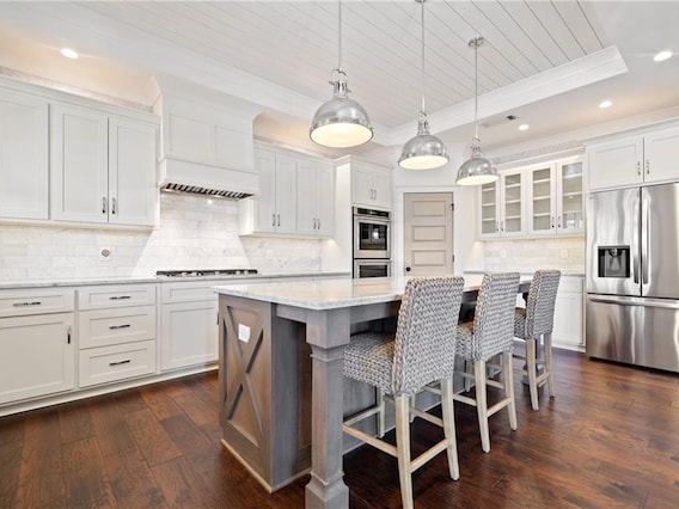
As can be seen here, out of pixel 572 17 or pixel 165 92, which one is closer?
pixel 572 17

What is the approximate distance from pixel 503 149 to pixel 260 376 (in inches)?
189

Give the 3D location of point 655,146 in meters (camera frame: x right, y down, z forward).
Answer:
(3.07, -1.05, 3.32)

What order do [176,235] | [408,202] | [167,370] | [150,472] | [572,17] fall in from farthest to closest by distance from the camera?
[408,202] → [176,235] → [167,370] → [572,17] → [150,472]

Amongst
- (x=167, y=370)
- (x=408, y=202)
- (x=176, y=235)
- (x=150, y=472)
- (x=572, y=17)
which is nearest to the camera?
(x=150, y=472)

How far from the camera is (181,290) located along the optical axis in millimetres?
3248

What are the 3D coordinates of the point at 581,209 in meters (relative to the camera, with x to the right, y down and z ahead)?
(2.95, -0.55, 4.19)

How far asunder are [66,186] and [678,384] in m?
5.39

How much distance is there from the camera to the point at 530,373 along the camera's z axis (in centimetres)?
252

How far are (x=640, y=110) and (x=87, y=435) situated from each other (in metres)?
5.75

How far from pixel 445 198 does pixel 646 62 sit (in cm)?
248

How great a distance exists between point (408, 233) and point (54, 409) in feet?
13.7

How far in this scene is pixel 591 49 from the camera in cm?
296

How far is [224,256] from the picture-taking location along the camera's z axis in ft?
13.5

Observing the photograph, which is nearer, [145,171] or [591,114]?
[145,171]

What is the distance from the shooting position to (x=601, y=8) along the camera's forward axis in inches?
89.4

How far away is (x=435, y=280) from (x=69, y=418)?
2.63 m

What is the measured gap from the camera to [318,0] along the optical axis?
8.20 ft

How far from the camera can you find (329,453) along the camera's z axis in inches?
58.2

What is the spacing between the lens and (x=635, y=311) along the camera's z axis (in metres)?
3.42

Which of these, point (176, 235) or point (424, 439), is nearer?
point (424, 439)

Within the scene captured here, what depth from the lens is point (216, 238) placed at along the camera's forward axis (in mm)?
4048

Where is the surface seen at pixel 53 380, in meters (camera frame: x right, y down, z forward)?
(-2.10, 0.93, 2.63)
